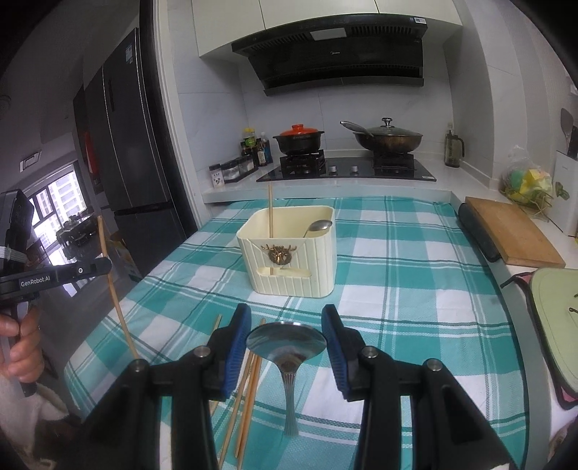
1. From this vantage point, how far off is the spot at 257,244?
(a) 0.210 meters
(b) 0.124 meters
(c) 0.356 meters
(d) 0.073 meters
(c)
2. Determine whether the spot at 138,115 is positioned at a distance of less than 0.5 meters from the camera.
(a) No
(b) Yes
(a)
